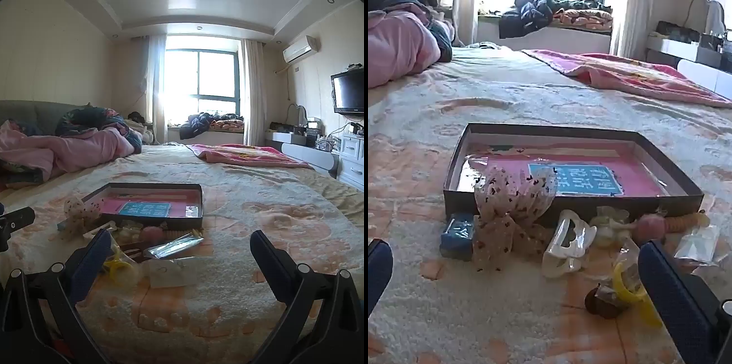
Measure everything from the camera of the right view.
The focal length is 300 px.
**Which is at less depth: the blue label near x=576, y=179 or the small blue box near x=457, y=236?**
small blue box

**Quick check: width of the small blue box near x=457, y=236 in cm?**
2.8

**When you look at this photo, can you tell me which of the two, the shallow dark box near x=684, y=185 or the trinkets near x=582, y=246, is positioned farther away from the camera that took it?**
shallow dark box

